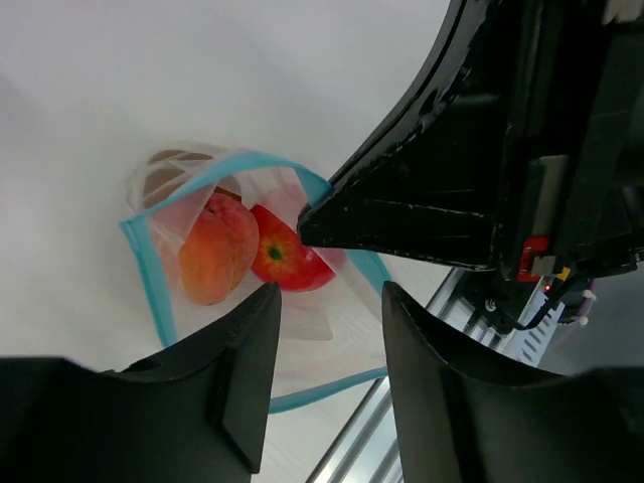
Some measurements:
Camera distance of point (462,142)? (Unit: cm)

12.7

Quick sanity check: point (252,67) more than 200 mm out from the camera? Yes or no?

yes

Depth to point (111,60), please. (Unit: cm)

31.9

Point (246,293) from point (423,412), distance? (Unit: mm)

247

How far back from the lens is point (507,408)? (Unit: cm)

4.7

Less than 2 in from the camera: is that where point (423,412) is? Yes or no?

no

